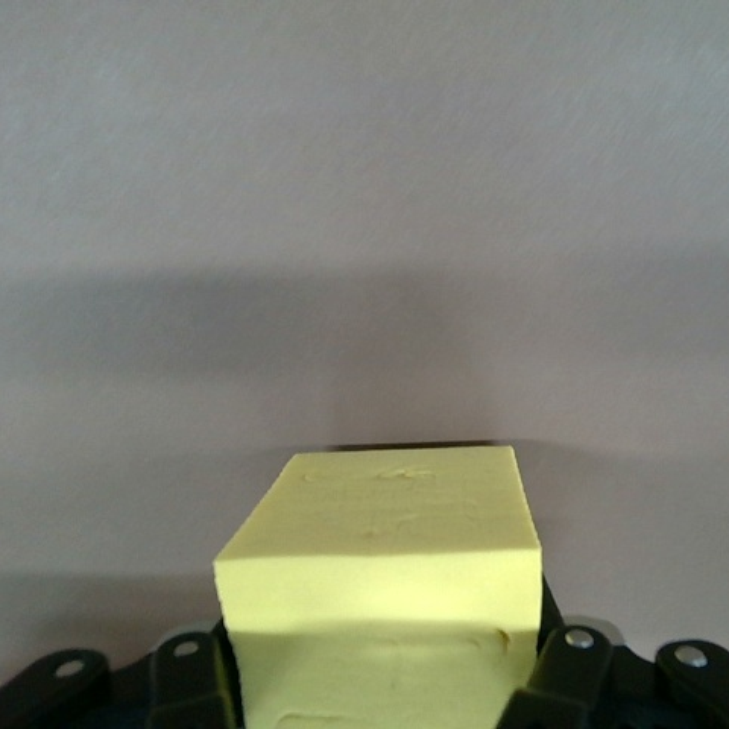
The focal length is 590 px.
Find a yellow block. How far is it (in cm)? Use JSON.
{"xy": [380, 577], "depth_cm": 10.5}
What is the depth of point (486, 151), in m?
0.154
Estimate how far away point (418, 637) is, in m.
0.107
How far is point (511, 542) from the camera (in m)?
0.109
